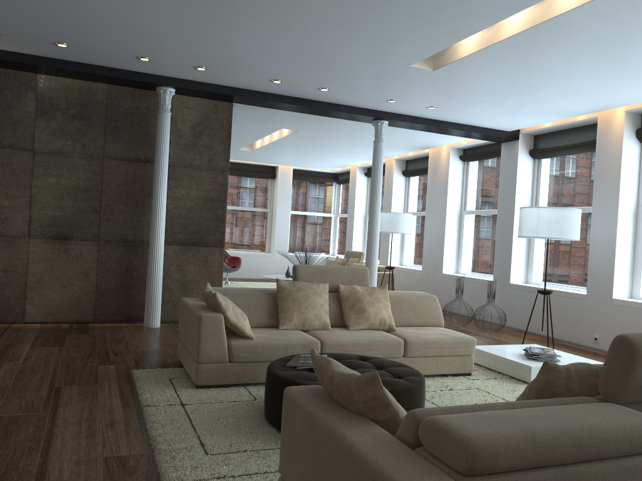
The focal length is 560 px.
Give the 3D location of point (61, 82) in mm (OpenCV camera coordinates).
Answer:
(-3038, -1848, 6515)

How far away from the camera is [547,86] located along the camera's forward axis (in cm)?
601

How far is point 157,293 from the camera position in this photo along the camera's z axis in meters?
6.70

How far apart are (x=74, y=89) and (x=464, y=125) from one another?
17.3 ft

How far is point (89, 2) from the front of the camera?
4.48 m

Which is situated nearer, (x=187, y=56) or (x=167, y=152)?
(x=187, y=56)

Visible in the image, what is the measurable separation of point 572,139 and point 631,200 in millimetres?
1397

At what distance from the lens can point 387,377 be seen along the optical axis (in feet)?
11.4

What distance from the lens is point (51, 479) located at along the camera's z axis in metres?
2.63

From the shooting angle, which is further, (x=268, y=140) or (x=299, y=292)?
(x=268, y=140)

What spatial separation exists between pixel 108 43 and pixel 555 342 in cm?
645

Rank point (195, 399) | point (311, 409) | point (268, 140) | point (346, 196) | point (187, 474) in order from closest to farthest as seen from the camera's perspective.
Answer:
point (311, 409), point (187, 474), point (195, 399), point (268, 140), point (346, 196)

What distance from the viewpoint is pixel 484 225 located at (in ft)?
31.9

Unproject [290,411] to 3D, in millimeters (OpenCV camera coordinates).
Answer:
(-122, 689, 2235)

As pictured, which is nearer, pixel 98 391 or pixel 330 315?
pixel 98 391

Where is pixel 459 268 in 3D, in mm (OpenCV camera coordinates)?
(2573, 529, 10303)

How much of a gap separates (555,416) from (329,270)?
365 cm

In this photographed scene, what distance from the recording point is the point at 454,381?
193 inches

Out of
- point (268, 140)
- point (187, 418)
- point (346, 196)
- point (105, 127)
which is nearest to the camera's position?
point (187, 418)

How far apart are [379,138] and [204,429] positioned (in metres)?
5.37

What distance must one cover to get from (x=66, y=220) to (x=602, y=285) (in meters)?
6.64

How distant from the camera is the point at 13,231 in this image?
20.9 ft

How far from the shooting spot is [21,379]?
4.23 metres
